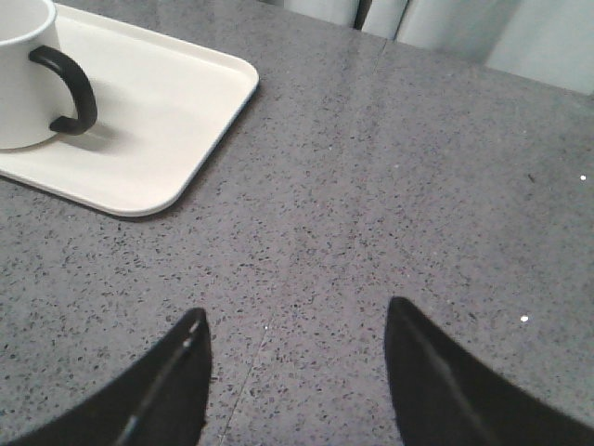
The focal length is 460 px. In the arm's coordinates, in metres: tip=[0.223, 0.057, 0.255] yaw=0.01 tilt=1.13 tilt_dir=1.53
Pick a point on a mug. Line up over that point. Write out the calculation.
Mug: at (42, 81)
Spot straight below the gripper: below the image
Offset right in the image ≈ -0.165 m
Offset up in the image ≈ 0.219 m
Image right, in the arm's axes = (cos(yaw), sin(yaw)) = (cos(0.01), sin(0.01)) = (1.000, 0.010)
Image up, in the arm's axes = (-sin(yaw), cos(yaw)) = (-0.010, 1.000)
Move = offset right * image right + offset up * image up = -0.165 * (1.000, 0.010) + 0.219 * (-0.010, 1.000) = (-0.167, 0.217) m
Goal = tip + move = (0.223, 0.057) + (-0.167, 0.217) = (0.056, 0.274) m
Distance to move = sqrt((-0.167)^2 + 0.217^2) = 0.274 m
Lined up to begin with (within 0.02 m)? 0.274 >= 0.02, so no
